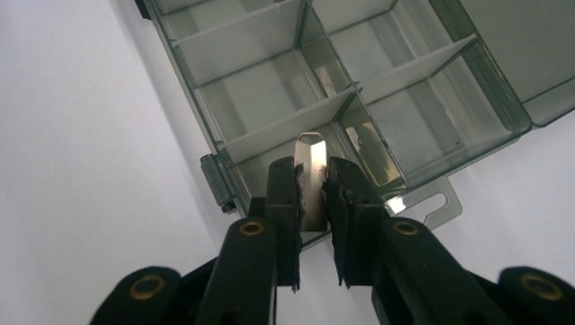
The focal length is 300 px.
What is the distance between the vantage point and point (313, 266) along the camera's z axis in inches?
5.97

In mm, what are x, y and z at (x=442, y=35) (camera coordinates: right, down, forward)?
(94, -77, 177)

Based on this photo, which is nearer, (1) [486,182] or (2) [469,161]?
(2) [469,161]

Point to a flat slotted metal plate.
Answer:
(426, 201)

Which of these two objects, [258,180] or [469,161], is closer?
[469,161]

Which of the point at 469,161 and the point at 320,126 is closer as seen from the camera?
the point at 469,161

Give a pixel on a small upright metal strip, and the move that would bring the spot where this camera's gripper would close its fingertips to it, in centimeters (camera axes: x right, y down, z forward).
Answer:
[312,149], offset (-0.1, -1.1, -1.7)

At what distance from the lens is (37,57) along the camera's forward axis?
0.523 feet

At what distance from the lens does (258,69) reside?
166 mm

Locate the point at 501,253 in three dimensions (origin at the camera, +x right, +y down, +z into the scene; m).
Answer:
(0.117, 0.050, 0.160)

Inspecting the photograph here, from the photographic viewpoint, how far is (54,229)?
14.5cm

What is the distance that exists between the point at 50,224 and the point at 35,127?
51 mm

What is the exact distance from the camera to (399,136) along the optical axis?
0.542 feet

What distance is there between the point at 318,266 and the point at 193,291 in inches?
3.96

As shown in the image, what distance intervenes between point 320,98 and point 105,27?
12.8 centimetres

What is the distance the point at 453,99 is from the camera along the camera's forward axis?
17.1cm

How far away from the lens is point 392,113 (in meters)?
0.167

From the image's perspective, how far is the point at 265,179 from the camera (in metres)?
0.154

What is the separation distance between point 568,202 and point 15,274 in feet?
0.963
